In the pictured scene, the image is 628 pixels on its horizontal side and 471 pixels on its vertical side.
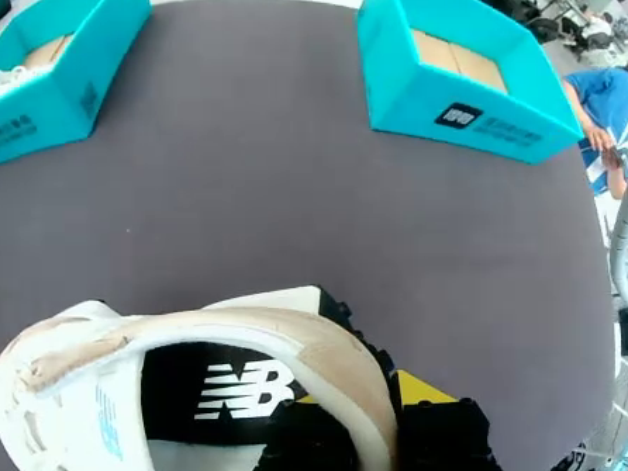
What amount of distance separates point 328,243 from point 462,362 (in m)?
0.240

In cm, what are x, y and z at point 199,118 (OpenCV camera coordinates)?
(-15.7, -15.3, 35.0)

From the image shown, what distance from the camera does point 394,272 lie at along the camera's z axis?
349mm

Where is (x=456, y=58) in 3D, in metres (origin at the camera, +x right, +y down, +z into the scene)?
(0.275, -0.389, 0.495)

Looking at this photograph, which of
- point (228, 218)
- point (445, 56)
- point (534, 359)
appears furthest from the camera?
point (445, 56)

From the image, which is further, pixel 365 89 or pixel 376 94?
pixel 365 89

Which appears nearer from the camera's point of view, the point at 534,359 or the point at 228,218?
the point at 228,218

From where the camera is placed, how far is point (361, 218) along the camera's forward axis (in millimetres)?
359

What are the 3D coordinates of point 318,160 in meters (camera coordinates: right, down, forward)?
(0.004, -0.094, 0.368)

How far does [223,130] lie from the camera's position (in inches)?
13.89

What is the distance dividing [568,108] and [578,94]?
0.695 metres

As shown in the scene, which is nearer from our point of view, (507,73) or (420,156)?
(420,156)

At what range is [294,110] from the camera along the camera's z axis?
380mm

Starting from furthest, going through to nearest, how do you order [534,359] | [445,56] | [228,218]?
[445,56]
[534,359]
[228,218]

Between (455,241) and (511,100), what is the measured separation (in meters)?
0.217

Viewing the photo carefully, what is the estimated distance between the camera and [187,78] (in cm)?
36.3

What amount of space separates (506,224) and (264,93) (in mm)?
425

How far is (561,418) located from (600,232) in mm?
493

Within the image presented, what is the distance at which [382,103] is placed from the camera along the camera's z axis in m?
0.360

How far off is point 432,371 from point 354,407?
0.313 metres

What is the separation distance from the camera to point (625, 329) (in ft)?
4.184

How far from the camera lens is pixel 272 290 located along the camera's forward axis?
1.038 ft

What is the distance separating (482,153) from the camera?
1.435 feet
